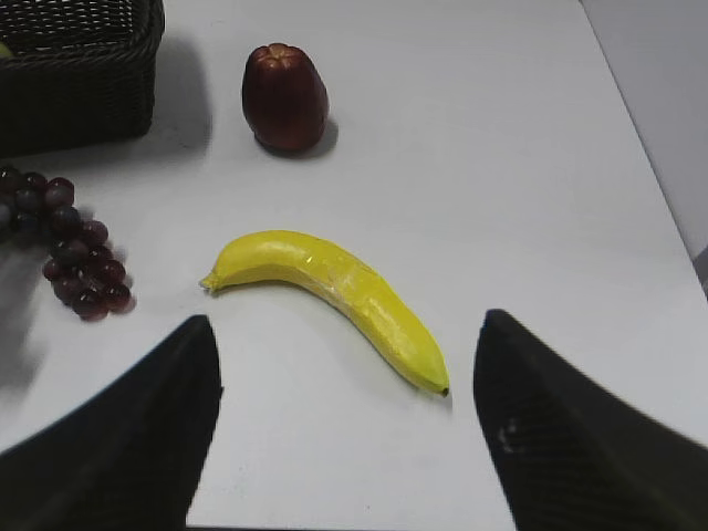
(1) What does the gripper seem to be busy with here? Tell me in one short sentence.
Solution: It seems to be reaching in to pick up fruit from a white table.
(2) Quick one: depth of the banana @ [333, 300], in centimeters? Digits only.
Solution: 32.9
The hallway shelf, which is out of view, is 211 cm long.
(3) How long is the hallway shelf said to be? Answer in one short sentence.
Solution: The hallway shelf is 211 cm long.
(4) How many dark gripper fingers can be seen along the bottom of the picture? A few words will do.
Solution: Two gripper fingers.
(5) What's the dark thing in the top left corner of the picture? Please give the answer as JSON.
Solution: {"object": "black woven basket"}
